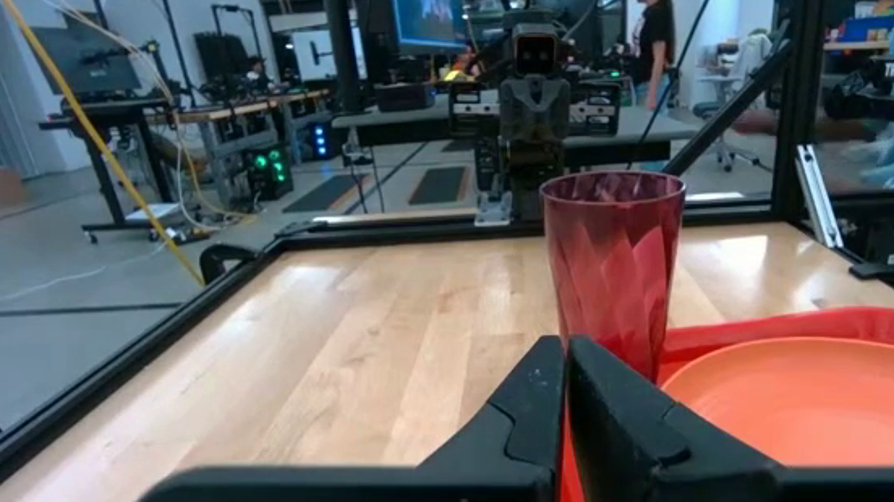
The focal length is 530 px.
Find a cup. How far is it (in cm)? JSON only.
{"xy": [611, 263], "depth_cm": 29.9}
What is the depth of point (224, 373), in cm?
46.7
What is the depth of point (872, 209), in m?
0.725
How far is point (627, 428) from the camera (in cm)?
6.8
